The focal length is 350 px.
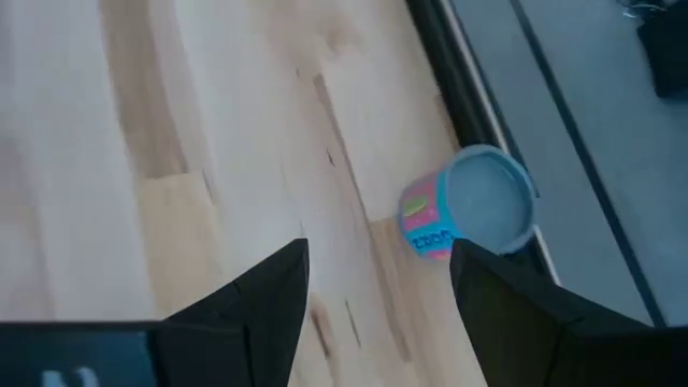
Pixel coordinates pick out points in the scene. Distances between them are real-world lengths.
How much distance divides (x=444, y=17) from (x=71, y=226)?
0.296 metres

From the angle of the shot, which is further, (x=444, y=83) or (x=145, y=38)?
(x=444, y=83)

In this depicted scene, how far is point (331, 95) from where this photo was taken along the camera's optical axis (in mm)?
248

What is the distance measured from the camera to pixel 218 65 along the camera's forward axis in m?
0.227

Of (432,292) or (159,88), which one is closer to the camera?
(159,88)

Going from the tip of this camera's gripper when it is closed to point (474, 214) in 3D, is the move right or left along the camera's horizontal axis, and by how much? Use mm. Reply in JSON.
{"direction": "right", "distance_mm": 61}

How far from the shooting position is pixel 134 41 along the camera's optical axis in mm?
213

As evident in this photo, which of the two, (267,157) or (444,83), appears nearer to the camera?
(267,157)

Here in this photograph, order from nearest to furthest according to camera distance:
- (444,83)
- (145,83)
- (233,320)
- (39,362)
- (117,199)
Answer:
(39,362)
(233,320)
(117,199)
(145,83)
(444,83)

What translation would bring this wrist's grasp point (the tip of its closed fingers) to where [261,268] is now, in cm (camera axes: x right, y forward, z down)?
(-3.0, -2.8, -0.2)

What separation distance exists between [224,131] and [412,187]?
12.6 cm

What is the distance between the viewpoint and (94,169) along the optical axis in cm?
18.8

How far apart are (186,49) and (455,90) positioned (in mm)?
196

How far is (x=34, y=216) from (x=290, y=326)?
0.172m

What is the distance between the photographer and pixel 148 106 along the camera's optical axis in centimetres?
20.6

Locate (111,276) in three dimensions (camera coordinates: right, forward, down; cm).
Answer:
(-12.1, 17.8, 4.1)

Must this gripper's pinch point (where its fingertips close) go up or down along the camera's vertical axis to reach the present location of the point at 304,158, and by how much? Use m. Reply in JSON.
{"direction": "up", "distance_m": 0.044}

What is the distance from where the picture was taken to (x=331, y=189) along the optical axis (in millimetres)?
229

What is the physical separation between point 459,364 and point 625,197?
141.2 cm

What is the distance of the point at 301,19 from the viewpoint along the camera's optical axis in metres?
0.257

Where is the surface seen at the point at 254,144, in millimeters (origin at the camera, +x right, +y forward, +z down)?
(-59, 221, -33)

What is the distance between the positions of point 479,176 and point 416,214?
1.71 inches

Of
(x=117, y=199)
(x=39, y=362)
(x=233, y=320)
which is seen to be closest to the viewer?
(x=39, y=362)

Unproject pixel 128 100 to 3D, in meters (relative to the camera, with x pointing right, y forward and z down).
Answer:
(-0.128, 0.203, -0.057)

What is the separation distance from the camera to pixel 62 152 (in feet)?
0.607

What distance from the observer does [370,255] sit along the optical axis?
22.6 cm

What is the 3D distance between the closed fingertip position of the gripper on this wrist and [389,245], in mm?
125
